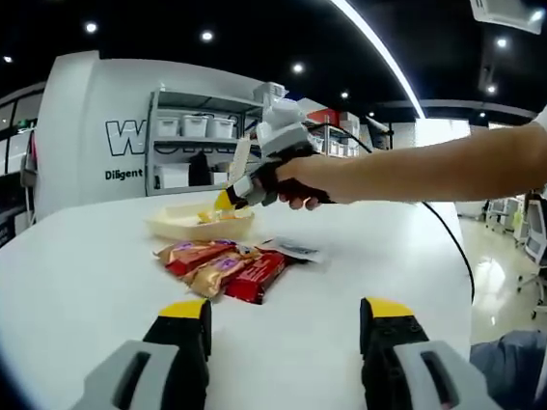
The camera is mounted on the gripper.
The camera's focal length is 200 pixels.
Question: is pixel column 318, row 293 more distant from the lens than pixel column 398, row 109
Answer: Nope

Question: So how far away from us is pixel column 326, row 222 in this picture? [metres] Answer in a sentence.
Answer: The depth of pixel column 326, row 222 is 0.44 m.

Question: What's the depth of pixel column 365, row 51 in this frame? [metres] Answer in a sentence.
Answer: The range from the camera to pixel column 365, row 51 is 2.38 m.

